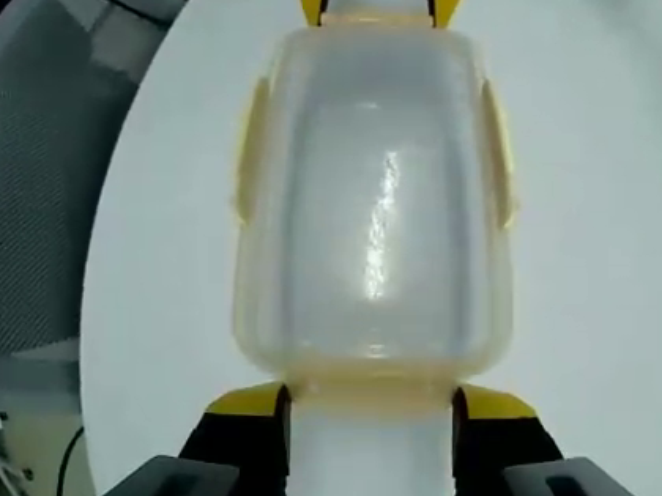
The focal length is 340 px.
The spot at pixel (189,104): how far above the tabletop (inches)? Roughly 0.0 inches.
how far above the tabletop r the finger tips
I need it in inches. Roughly 2.1 inches.
